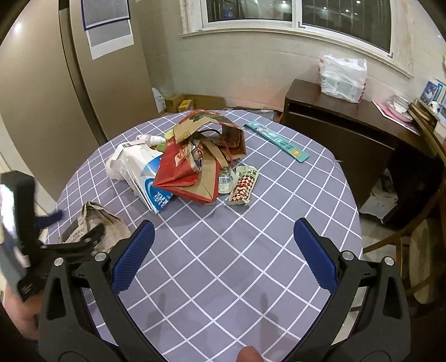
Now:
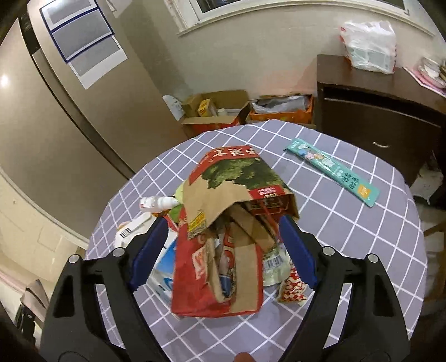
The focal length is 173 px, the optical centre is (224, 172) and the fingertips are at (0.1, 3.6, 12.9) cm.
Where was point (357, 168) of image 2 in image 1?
[294, 142]
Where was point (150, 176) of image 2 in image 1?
[140, 132]
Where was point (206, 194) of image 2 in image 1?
[192, 124]
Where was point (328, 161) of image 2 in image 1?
[272, 134]
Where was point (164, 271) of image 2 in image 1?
[148, 172]
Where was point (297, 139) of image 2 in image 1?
[254, 121]
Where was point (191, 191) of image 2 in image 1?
[180, 126]
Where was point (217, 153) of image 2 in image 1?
[200, 110]
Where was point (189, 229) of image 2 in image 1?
[176, 140]
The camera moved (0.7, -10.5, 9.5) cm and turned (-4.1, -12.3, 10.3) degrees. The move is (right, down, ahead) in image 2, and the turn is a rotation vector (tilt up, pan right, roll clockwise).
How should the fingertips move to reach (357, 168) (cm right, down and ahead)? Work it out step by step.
Same point in image 1: (294, 142)
Lens distortion: too large to triangulate
Depth by eye ≈ 18.1 cm
Right of the camera ≈ 17.9 cm
Down from the camera ≈ -0.4 cm
From the fingertips = (right, down, depth) − fingertips = (17.9, -0.4, 18.1) − (0.1, 3.6, 12.9) = (17.8, -4.0, 5.2) cm
Would the fingertips close on that exact spot? no
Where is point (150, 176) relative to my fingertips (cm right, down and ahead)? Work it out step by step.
Same point in image 1: (140, 132)
Lens distortion: too large to triangulate
Depth by eye ≈ 32.0 cm
Right of the camera ≈ -14.6 cm
Down from the camera ≈ 0.9 cm
From the fingertips = (right, down, depth) − fingertips = (-14.6, 0.9, 32.0) − (0.1, 3.6, 12.9) = (-14.7, -2.7, 19.1) cm
Would the fingertips close on that exact spot? no
